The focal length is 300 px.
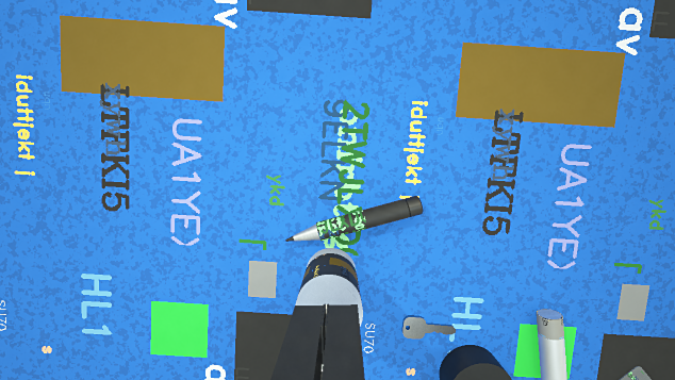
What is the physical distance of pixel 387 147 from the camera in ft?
0.801

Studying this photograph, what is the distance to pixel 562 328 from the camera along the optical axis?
0.788ft

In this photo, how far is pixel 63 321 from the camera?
0.847ft

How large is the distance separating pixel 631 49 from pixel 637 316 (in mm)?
223

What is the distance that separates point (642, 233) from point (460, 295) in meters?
0.160

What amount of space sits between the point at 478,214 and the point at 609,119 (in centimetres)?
12.9

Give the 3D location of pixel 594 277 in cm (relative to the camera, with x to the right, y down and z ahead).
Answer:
(21.9, 7.4, 25.4)

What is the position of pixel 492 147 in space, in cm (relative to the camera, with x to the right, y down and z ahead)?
(12.7, -3.5, 24.4)

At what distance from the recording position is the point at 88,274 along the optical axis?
0.254 m

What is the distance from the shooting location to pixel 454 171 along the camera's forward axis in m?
0.246

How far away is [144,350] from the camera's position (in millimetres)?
260

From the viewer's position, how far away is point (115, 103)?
0.792 ft

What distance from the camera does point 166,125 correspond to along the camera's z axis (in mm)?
243

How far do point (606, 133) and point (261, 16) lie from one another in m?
0.294
